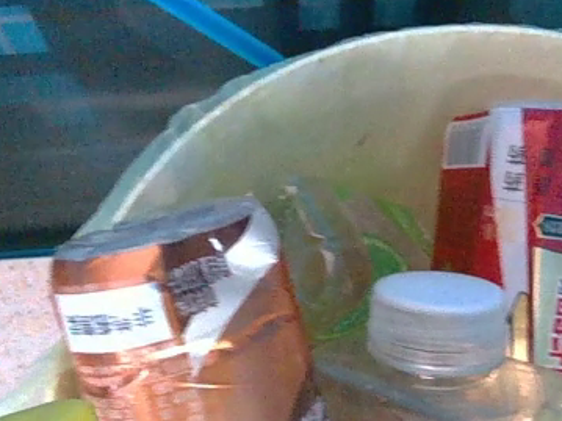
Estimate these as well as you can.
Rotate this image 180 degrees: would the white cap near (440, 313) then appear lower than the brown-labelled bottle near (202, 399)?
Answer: yes
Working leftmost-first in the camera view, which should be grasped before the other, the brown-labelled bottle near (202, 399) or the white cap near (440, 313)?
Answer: the brown-labelled bottle
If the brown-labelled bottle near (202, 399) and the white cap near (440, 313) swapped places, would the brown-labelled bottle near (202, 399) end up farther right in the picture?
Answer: yes
